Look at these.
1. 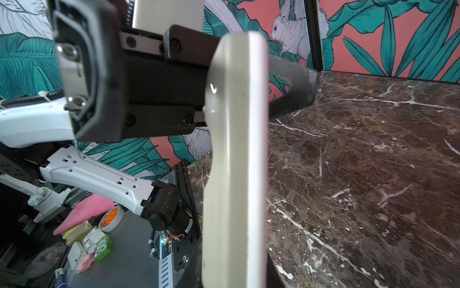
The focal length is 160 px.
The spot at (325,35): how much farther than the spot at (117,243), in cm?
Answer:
10.5cm
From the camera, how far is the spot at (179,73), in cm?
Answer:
11.7cm
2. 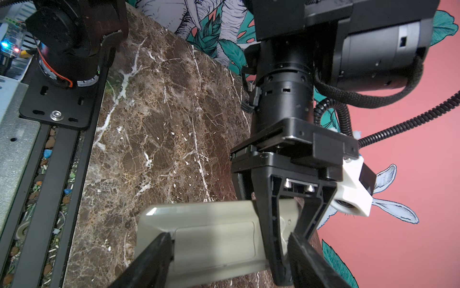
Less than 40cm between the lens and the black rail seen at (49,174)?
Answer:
Yes
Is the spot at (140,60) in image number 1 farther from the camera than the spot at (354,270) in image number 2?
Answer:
No
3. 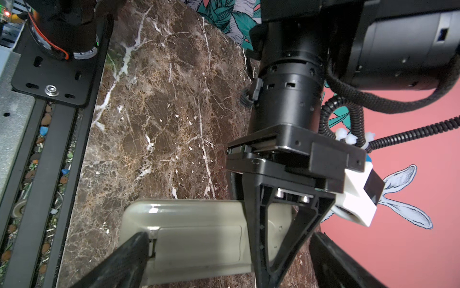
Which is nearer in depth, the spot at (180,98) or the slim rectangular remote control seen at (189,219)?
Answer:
The slim rectangular remote control seen at (189,219)
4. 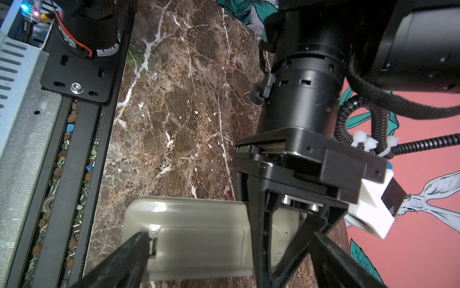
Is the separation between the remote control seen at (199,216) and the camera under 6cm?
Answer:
No
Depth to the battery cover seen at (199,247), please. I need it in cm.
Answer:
10.3cm
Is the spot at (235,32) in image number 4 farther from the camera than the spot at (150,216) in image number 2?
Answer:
Yes
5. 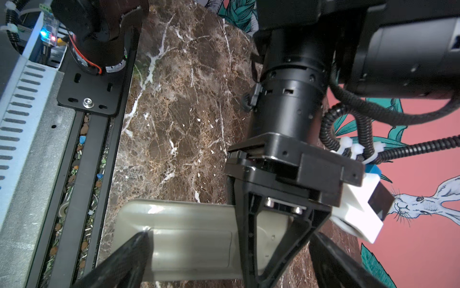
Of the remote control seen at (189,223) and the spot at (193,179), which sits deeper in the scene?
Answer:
The spot at (193,179)
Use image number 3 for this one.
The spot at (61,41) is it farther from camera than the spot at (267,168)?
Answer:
Yes
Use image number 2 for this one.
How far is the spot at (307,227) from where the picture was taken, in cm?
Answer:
12.3cm
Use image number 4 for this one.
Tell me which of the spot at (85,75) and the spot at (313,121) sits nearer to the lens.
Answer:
The spot at (313,121)
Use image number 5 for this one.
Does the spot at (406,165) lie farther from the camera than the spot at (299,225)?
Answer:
Yes
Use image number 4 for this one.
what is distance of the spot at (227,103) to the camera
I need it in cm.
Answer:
37.9cm
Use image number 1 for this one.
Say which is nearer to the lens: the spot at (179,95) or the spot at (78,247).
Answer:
The spot at (179,95)
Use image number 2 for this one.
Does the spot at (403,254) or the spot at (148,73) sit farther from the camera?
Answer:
The spot at (403,254)
